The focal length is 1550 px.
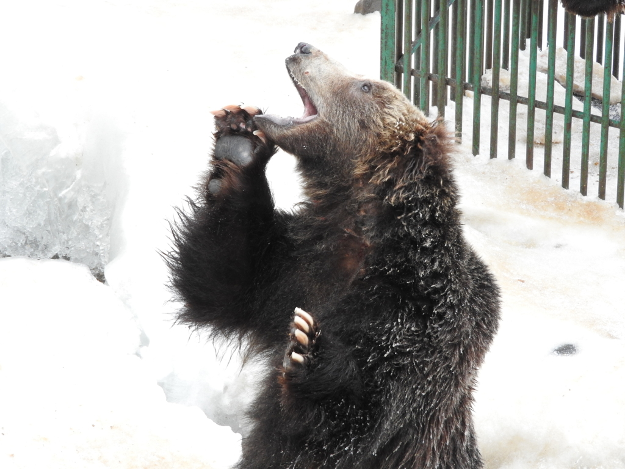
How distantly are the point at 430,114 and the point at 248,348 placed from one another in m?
8.21

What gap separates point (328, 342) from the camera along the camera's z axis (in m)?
5.69

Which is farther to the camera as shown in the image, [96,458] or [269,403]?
[96,458]

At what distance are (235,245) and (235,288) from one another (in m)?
0.21

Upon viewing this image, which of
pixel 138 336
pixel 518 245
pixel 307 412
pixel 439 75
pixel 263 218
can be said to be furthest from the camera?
pixel 439 75

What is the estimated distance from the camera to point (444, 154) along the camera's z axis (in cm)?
621

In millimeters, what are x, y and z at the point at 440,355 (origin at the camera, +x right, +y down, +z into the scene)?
(488, 462, 5895)

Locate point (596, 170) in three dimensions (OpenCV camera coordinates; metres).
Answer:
(2.66, -0.60, 14.48)

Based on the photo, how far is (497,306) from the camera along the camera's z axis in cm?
649

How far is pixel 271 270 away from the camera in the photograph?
22.2 ft

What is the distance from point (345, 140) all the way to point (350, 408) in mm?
1488

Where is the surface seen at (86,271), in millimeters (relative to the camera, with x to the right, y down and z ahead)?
(-1476, 241, 10086)

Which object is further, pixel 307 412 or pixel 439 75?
pixel 439 75

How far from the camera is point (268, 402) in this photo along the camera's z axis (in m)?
6.28

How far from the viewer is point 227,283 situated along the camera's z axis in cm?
672

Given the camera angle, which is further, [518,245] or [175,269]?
[518,245]

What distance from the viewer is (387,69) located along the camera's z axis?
14.7 meters

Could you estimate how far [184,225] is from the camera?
7.09 m

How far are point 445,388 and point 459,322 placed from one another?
0.86 feet

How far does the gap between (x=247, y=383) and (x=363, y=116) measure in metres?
2.94

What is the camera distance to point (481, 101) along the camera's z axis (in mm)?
16203

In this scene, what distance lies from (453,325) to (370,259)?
1.55 ft

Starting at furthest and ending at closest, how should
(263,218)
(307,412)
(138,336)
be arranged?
(138,336) > (263,218) > (307,412)
